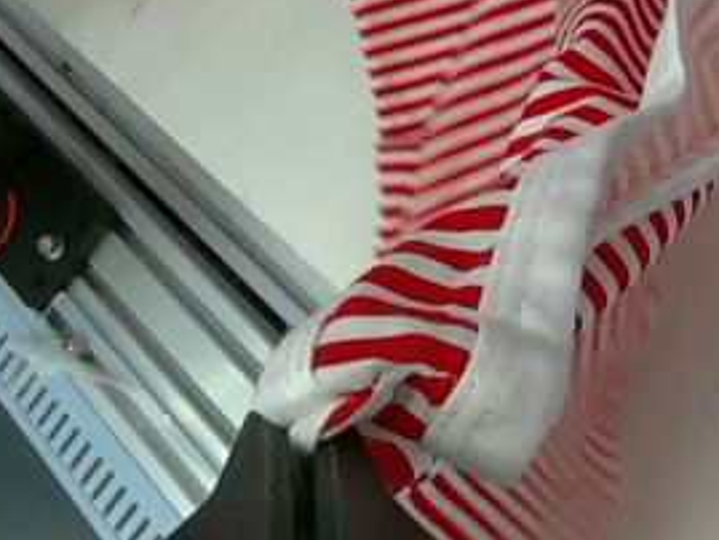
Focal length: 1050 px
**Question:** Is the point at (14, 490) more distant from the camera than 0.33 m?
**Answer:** yes

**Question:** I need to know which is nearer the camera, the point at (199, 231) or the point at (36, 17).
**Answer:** the point at (199, 231)

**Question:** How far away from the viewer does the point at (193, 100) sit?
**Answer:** approximately 0.538 m

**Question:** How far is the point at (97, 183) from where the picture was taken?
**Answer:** approximately 0.558 m

